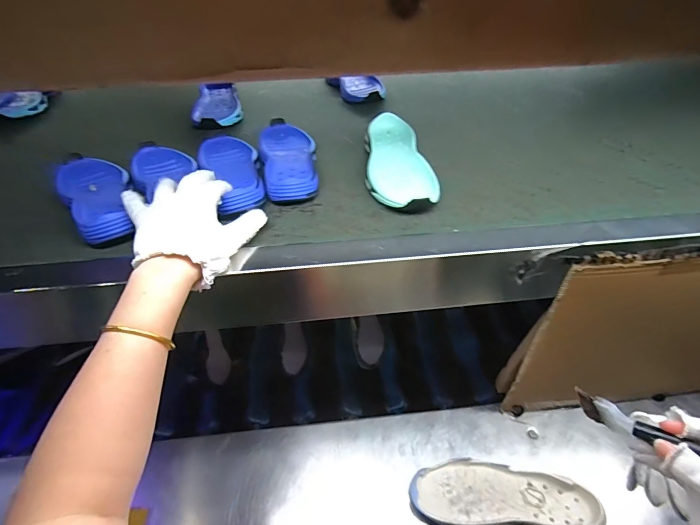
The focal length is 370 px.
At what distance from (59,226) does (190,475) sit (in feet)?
1.490

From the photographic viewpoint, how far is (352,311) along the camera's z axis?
850mm

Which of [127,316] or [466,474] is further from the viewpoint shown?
[466,474]

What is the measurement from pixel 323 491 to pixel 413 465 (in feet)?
0.527

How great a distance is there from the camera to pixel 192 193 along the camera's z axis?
1.382 feet

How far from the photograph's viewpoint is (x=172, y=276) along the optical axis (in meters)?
0.338

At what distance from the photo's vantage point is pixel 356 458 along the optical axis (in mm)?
657

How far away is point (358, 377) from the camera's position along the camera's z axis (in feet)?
2.690

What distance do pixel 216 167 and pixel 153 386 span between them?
0.330 meters

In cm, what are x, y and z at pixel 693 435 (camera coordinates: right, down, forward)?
(30.5, 15.4, 32.9)

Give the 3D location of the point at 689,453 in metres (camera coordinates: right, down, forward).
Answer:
(0.294, 0.165, 0.320)

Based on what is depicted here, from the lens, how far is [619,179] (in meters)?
0.528

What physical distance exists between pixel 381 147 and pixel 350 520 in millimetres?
597

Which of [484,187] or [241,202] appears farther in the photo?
[484,187]

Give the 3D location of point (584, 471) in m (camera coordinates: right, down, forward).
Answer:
(0.421, 0.375, 0.665)

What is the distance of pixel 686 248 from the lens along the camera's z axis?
445 millimetres

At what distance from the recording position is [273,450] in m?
0.668

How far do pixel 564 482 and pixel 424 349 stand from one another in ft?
1.189

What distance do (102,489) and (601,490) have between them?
2.471 feet

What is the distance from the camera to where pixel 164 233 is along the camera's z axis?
37.9 cm

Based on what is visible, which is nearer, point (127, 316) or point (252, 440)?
point (127, 316)

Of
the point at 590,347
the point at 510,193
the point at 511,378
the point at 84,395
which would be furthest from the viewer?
the point at 590,347

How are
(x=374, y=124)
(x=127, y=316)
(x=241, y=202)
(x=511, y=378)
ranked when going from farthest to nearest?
(x=511, y=378) → (x=374, y=124) → (x=241, y=202) → (x=127, y=316)
